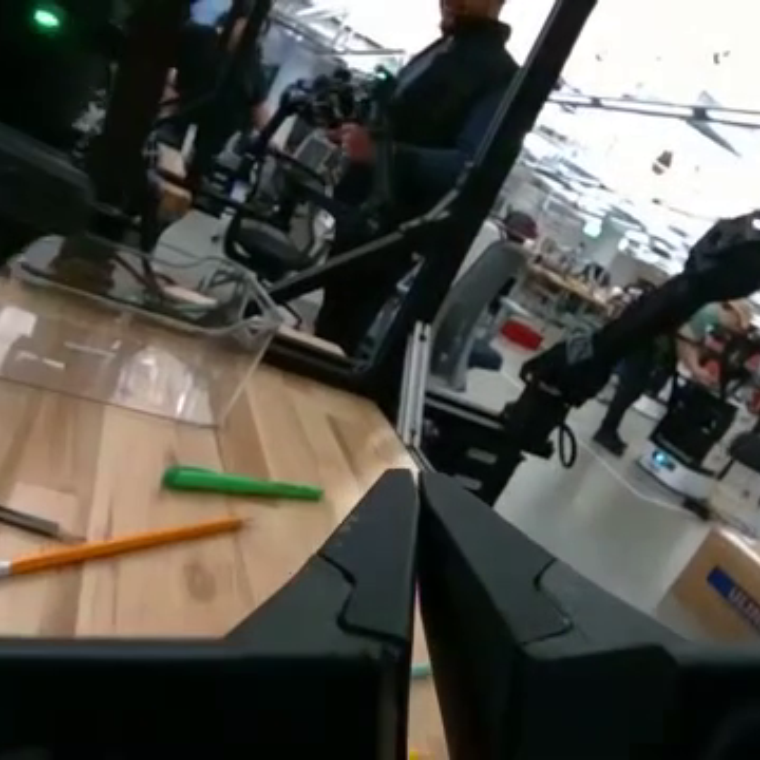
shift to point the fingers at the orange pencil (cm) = left: 16.5; down: 15.2
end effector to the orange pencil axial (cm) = 20.9
